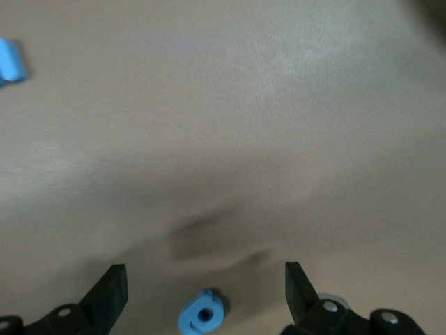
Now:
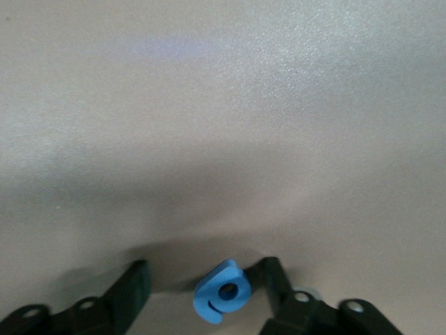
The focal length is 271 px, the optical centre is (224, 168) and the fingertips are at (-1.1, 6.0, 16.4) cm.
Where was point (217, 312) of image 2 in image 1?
[197, 331]
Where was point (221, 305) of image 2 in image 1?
[200, 325]
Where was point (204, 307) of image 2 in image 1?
[187, 327]
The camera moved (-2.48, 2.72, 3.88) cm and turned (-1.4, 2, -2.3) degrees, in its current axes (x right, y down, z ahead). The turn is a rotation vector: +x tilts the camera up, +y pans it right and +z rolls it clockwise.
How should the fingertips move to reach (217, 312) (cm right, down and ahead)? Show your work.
Same point in image 1: (197, 331)
Lens distortion: small
Without the rotation = (197, 331) rotated by (1.4, -2, 2.3) degrees = (182, 321)
Shift in x = 182 - 217 = -35 px
Pixels from centre = 182 - 224 = -42 px
Depth = (focal length * move right - pixels from centre * move ahead) / shift = (271 * (-2.48) - (-42) * 3.88) / (-35) = (-672.08 - (-162.96)) / (-35) = -509.12 / (-35) = 14.5 cm
Right of the camera = (x - centre x) * depth / focal length = (217 - 224) * 14.5 / 271 = -0.4 cm
Down from the camera = (y - centre y) * depth / focal length = (312 - 168) * 14.5 / 271 = 7.7 cm
Offset = (right, down, depth) - fingertips = (-0.4, 7.7, 14.5) - (-1.1, 6.0, 16.4) = (0.7, 1.7, -1.9) cm
Between the fingers? maybe
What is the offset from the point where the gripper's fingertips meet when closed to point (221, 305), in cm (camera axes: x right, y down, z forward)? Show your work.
Same point in image 1: (200, 325)
Lens distortion: small
Without the rotation = (200, 325) rotated by (1.4, -2, 2.3) degrees = (185, 316)
Shift in x = 185 - 221 = -36 px
Pixels from centre = 185 - 224 = -39 px
Depth = (focal length * move right - pixels from centre * move ahead) / shift = (271 * (-2.48) - (-39) * 3.88) / (-36) = (-672.08 - (-151.32)) / (-36) = -520.76 / (-36) = 14.5 cm
Right of the camera = (x - centre x) * depth / focal length = (221 - 224) * 14.5 / 271 = -0.2 cm
Down from the camera = (y - centre y) * depth / focal length = (305 - 168) * 14.5 / 271 = 7.3 cm
Offset = (right, down, depth) - fingertips = (-0.2, 7.3, 14.5) - (-1.1, 6.0, 16.4) = (0.9, 1.3, -1.9) cm
Between the fingers? maybe
